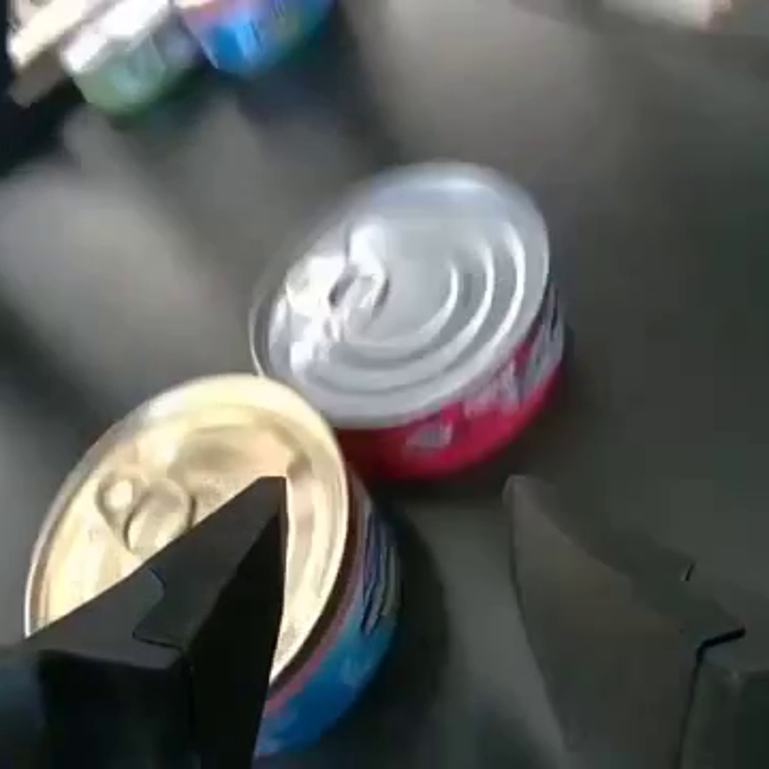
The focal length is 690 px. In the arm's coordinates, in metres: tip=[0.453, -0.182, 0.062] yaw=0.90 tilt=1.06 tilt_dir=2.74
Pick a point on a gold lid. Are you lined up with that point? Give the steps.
Gold lid: at (225, 430)
Where the gripper would land, going straight down: (508, 629)
Error right in the picture ≈ -0.051 m
Error up in the picture ≈ 0.042 m
Picture right, in the arm's axes = (cos(yaw), sin(yaw)) = (cos(0.90), sin(0.90)) = (0.622, 0.783)
Picture up, in the arm's axes = (-sin(yaw), cos(yaw)) = (-0.783, 0.622)
Move = error right * picture right + error up * picture up = -0.051 * (0.622, 0.783) + 0.042 * (-0.783, 0.622) = (-0.065, -0.014) m
Goal = tip + move = (0.453, -0.182) + (-0.065, -0.014) = (0.388, -0.196) m
Distance to move = sqrt((-0.065)^2 + (-0.014)^2) = 0.066 m
Lined up (within 0.02 m)? 0.066 >= 0.02, so no
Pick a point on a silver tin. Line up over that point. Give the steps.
Silver tin: at (396, 312)
Where the gripper would land, going straight down: (508, 629)
Error right in the picture ≈ -0.011 m
Error up in the picture ≈ 0.075 m
Picture right, in the arm's axes = (cos(yaw), sin(yaw)) = (cos(0.90), sin(0.90)) = (0.622, 0.783)
Picture up, in the arm's axes = (-sin(yaw), cos(yaw)) = (-0.783, 0.622)
Move = error right * picture right + error up * picture up = -0.011 * (0.622, 0.783) + 0.075 * (-0.783, 0.622) = (-0.066, 0.038) m
Goal = tip + move = (0.453, -0.182) + (-0.066, 0.038) = (0.387, -0.144) m
Distance to move = sqrt((-0.066)^2 + 0.038^2) = 0.076 m
Lined up already (within 0.02 m)? 0.076 >= 0.02, so no
